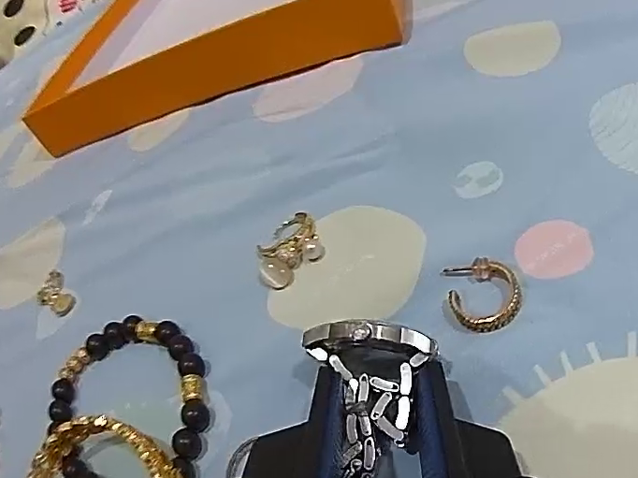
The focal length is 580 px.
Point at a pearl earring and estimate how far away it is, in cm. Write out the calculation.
Location: (293, 252)
Edges: (259, 277), (316, 229)
Size in the image = √((316 − 259)² + (277 − 229)²) = 75 px
Physical size ≈ 2.2 cm
Distance from the camera = focal length × physical size ÷ size in the image = 580 × 2.2 ÷ 75 = 17.0 cm
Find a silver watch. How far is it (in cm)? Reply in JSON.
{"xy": [369, 335], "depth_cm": 12.5}
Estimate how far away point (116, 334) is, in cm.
17.1
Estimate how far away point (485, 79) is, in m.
0.20
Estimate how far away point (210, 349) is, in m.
0.16
